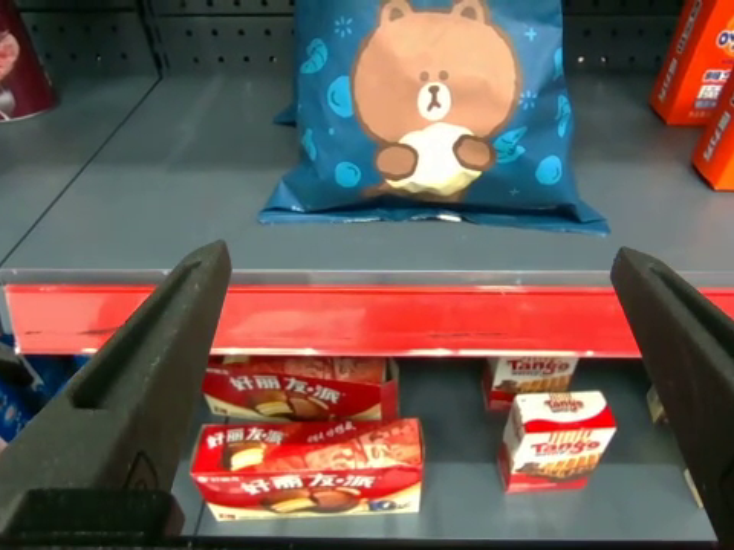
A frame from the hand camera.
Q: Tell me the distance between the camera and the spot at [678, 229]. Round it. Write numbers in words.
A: Thirty centimetres
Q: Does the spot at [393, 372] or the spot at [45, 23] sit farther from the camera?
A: The spot at [393, 372]
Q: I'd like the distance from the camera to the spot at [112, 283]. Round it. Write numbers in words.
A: Twenty-nine centimetres
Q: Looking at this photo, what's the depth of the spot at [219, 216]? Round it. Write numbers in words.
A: Thirty-three centimetres
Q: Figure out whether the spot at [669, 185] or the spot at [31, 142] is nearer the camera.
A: The spot at [669, 185]
